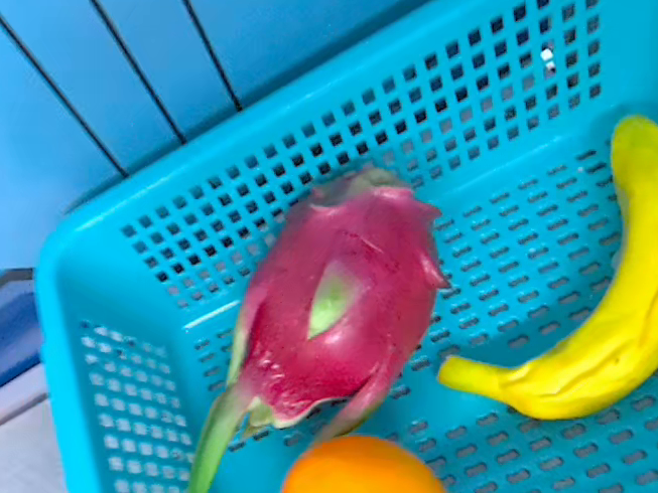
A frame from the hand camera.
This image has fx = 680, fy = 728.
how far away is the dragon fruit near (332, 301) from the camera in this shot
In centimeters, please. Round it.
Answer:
32 cm.
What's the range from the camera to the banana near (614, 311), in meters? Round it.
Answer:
0.35 m.
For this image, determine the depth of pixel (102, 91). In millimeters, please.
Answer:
323 mm.
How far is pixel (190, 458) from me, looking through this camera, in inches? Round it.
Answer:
14 in.
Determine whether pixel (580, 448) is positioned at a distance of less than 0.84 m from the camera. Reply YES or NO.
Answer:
YES.
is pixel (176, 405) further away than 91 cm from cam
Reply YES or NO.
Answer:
NO.
